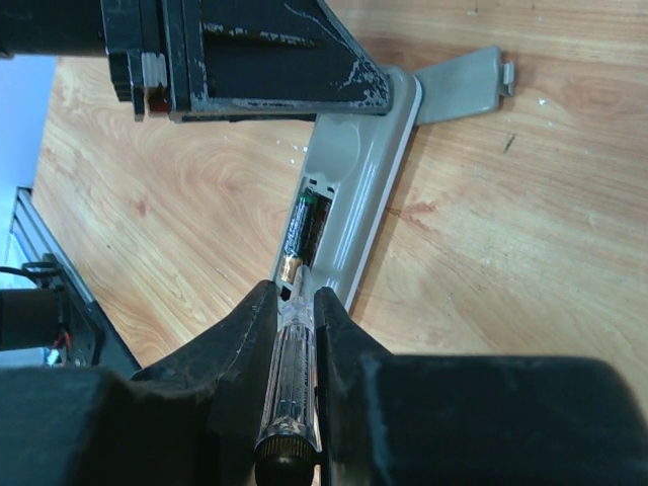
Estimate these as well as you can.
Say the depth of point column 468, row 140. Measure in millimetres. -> About 173 millimeters
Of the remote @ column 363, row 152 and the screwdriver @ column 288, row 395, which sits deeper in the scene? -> The remote
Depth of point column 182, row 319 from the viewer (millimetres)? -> About 311 millimeters
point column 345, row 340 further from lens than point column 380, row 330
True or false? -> False
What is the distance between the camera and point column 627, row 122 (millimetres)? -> About 138 millimeters
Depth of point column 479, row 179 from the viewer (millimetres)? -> About 169 millimeters
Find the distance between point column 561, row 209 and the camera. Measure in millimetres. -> About 150 millimeters
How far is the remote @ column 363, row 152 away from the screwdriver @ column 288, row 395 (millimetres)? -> About 115 millimeters
